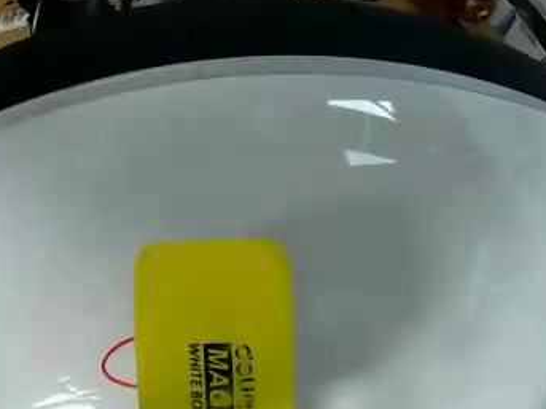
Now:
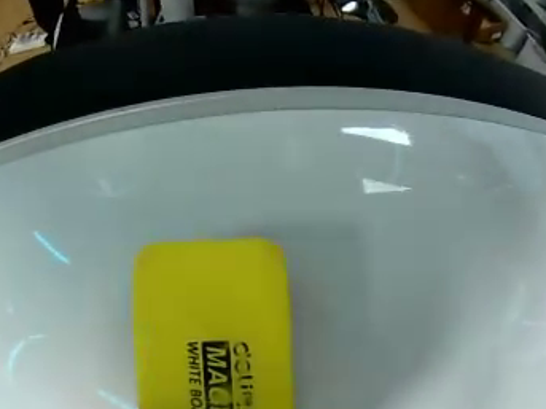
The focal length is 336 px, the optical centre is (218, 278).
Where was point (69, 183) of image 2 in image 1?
[23, 152]
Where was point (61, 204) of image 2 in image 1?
[16, 169]
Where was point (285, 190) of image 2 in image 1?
[188, 146]
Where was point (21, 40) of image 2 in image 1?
[4, 21]
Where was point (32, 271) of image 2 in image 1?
out of view
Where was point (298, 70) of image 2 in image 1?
[216, 46]
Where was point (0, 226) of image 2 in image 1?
out of view
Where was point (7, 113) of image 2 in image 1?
out of view
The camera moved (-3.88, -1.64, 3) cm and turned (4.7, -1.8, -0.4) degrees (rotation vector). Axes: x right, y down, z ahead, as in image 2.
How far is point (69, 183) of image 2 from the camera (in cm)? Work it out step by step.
Same point in image 1: (23, 152)
Lens distortion: too large to triangulate
Depth: about 14.3 cm
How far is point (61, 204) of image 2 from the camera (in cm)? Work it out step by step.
Same point in image 1: (16, 169)
Lens distortion: too large to triangulate
Depth: about 14.1 cm
